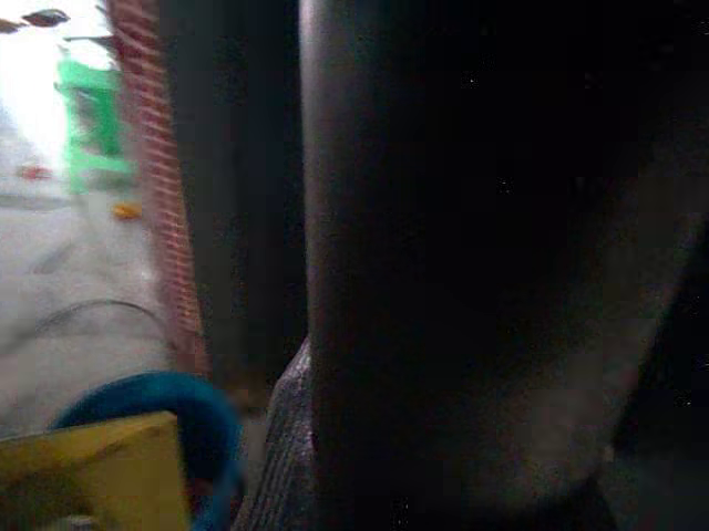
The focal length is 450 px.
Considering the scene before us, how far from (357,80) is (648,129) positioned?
0.108 feet

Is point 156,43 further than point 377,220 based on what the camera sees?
Yes

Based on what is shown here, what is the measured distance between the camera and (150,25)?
531 mm

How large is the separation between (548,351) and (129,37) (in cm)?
67.4

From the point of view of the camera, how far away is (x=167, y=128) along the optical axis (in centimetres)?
58.5

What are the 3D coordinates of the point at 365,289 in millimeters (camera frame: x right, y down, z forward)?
(1, 4, 64)

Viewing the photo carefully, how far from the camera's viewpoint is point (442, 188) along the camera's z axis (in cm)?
5.4

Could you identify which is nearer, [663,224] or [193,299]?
[663,224]

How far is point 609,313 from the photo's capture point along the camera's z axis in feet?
0.187

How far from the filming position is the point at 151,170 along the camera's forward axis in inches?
27.25

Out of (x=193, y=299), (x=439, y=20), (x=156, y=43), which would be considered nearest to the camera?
(x=439, y=20)

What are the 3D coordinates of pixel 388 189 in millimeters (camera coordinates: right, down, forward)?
(4, -9, 56)

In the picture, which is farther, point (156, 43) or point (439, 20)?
point (156, 43)

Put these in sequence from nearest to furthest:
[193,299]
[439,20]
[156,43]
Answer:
[439,20]
[156,43]
[193,299]

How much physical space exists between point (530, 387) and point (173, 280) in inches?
29.70

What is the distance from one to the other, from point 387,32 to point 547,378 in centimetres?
4.8

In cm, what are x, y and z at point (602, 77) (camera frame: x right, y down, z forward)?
(2.6, -1.9, 4.7)

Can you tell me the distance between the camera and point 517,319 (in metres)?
0.057

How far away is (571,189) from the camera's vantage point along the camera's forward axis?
50 millimetres

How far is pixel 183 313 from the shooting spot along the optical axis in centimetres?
78.0

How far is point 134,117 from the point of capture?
664 mm
